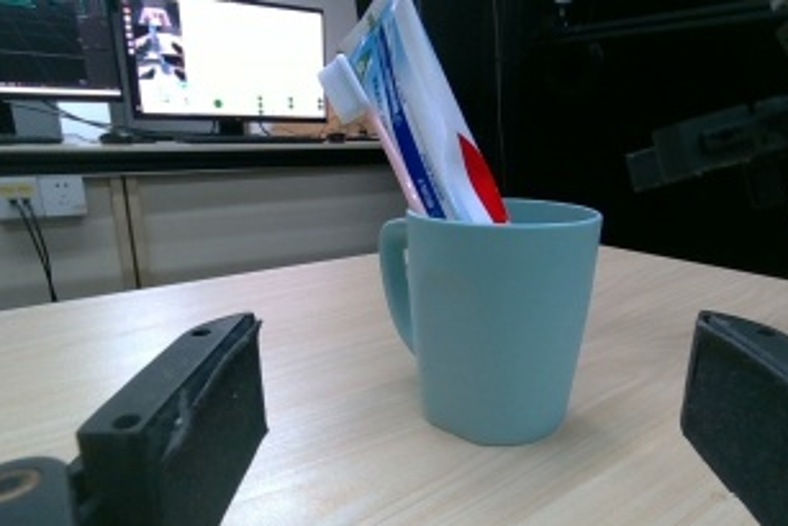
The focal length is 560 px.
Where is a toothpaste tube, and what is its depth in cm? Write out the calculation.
Location: (386, 47)
Edges: (381, 139), (455, 105)
Size in pixels = sqrt((455 - 381)^2 + (139 - 105)^2) = 81 px
Actual size: about 3.6 cm
Depth = focal length * actual size / size in pixels = 560 * 3.6 / 81 = 24.9 cm
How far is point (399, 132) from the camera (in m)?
0.25
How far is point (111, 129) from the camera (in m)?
1.50
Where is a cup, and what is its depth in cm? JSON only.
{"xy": [488, 283], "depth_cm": 22.1}
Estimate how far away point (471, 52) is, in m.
1.39
